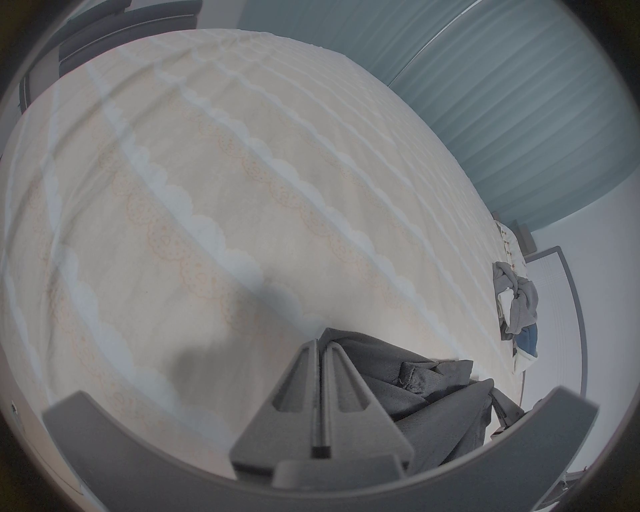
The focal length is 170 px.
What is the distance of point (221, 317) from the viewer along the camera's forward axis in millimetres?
77

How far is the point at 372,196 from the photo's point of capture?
16.6 cm

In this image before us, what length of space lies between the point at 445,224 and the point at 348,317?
0.257m

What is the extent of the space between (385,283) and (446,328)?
0.382 feet

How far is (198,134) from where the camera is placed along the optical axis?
0.099m

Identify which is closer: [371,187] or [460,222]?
[371,187]

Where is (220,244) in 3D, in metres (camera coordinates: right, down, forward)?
(-0.054, -0.007, 0.088)

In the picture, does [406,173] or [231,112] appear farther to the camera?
[406,173]

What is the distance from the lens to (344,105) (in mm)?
230

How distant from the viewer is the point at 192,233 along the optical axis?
0.082 meters

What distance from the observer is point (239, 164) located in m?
0.108

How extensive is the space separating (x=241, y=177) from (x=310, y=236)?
0.206 ft

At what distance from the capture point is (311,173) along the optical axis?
0.451 feet

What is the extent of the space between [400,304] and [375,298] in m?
0.030

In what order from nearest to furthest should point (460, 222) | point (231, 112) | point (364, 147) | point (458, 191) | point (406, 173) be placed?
point (231, 112) → point (364, 147) → point (406, 173) → point (460, 222) → point (458, 191)

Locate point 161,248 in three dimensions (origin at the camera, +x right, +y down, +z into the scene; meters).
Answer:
(-0.082, -0.004, 0.071)

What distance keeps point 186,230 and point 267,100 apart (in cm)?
17.3

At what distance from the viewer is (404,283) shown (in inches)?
5.82

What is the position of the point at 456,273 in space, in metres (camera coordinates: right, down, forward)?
(0.208, 0.025, 0.217)

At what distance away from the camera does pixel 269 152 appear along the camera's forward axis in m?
0.124

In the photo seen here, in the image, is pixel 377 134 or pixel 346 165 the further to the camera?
pixel 377 134

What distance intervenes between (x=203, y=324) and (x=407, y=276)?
16.3 centimetres

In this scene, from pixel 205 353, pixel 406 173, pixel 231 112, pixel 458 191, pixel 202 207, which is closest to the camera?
pixel 205 353
